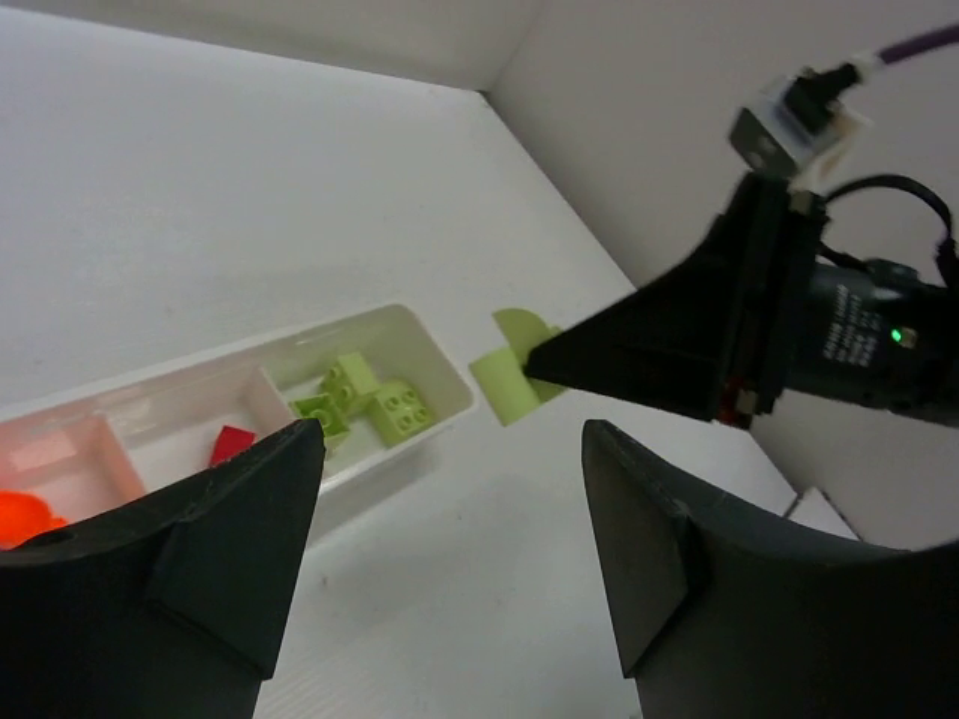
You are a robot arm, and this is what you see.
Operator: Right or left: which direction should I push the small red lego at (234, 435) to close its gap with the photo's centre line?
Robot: Right.
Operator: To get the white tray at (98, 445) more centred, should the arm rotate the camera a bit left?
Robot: Yes.
